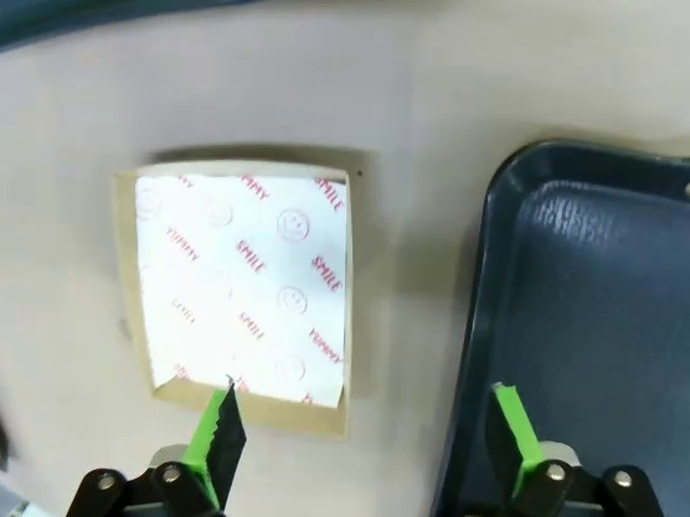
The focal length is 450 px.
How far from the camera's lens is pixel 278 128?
225mm

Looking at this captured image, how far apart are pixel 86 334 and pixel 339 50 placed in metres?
0.28

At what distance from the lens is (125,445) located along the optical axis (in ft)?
1.12

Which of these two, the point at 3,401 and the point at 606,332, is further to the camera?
the point at 3,401

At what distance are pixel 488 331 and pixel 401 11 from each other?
164mm

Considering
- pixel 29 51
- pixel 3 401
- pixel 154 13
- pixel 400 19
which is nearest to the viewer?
pixel 400 19

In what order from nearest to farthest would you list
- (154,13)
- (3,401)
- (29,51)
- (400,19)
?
(400,19) < (154,13) < (29,51) < (3,401)

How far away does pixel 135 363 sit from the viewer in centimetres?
30.3

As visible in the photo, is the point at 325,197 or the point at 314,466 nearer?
the point at 325,197

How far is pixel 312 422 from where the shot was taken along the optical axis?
0.800 feet

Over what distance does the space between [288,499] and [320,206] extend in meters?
0.23

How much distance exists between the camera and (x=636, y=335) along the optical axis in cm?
20.4

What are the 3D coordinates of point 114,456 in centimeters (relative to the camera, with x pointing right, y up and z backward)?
(-21.7, -18.4, -35.5)

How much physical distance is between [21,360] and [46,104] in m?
0.25

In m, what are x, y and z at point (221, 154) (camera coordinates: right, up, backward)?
(-0.068, 0.057, -0.237)

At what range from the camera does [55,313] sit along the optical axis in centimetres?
31.1

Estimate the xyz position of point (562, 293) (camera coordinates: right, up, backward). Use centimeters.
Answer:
(10.9, -1.7, -20.8)

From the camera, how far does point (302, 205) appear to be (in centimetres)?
22.8

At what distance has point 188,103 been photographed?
232 mm

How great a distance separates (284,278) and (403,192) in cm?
7.9

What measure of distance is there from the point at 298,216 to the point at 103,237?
145mm

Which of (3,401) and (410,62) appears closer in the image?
(410,62)

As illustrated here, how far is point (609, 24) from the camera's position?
0.555 ft
